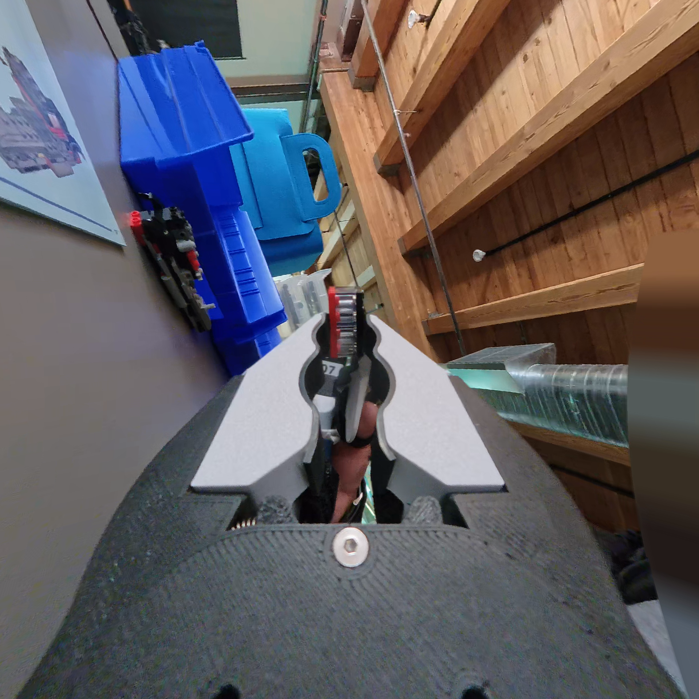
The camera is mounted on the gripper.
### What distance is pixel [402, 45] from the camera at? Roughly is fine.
Around 352 centimeters.

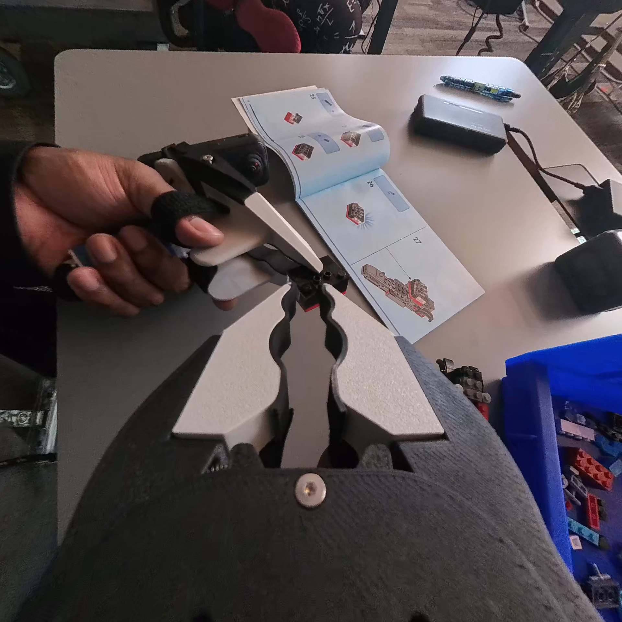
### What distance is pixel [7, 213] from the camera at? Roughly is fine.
Around 14 centimeters.

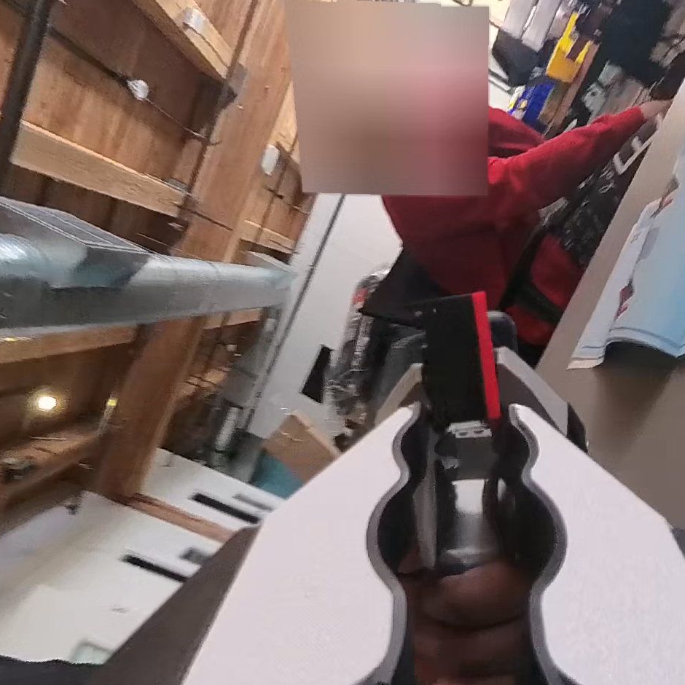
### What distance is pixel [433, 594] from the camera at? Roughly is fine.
Around 21 centimeters.

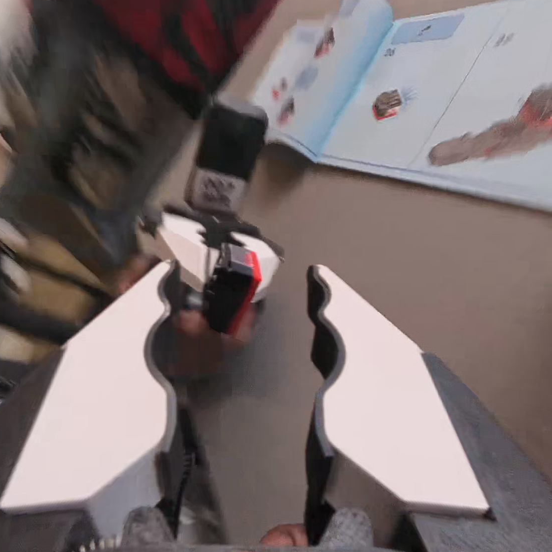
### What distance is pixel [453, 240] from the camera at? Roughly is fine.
Around 24 centimeters.

